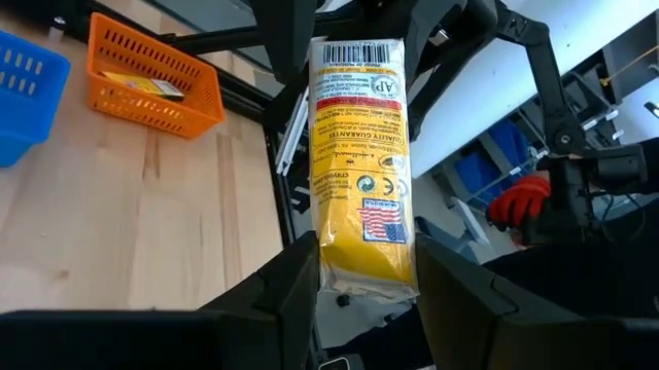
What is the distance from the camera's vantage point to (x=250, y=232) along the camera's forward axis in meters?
0.44

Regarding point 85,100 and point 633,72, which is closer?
point 85,100

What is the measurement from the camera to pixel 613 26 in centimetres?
258.0

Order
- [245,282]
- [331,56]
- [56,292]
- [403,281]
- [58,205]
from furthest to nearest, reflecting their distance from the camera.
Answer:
[58,205] → [56,292] → [331,56] → [403,281] → [245,282]

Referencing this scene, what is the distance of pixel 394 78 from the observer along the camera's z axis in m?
0.12

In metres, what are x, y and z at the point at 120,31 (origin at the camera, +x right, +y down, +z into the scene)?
(-0.261, -0.194, 0.407)

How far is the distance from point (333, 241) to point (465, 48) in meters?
0.15

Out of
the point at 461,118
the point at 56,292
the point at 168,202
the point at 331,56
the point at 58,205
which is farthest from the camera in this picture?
the point at 461,118

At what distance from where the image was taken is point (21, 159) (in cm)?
29.7

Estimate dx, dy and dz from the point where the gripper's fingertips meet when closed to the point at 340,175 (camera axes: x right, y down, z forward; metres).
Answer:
(-0.008, -0.023, 0.002)

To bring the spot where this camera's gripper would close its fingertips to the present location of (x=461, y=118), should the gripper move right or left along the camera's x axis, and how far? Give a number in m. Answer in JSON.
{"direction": "right", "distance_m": 1.145}

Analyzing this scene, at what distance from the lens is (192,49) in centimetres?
47.1

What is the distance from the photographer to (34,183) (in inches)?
11.55

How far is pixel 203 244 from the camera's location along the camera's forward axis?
1.247 feet

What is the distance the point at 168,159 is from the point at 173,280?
0.16m

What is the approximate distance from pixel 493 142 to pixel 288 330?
14.154 ft

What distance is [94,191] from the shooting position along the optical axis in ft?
1.07

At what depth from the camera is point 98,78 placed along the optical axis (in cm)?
34.1

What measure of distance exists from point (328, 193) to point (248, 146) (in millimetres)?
462

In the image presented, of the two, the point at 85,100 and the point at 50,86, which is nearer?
the point at 50,86

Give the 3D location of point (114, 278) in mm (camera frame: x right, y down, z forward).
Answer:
(-195, 80, 295)

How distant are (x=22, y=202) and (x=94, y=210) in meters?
0.05

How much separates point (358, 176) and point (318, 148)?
1.8cm

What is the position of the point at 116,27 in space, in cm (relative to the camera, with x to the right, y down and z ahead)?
(-26.4, -19.7, 40.2)

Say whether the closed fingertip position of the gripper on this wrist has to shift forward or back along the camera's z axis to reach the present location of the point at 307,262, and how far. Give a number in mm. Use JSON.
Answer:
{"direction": "back", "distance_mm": 28}

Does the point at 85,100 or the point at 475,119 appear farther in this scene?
the point at 475,119

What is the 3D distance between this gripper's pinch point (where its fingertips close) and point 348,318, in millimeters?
1606
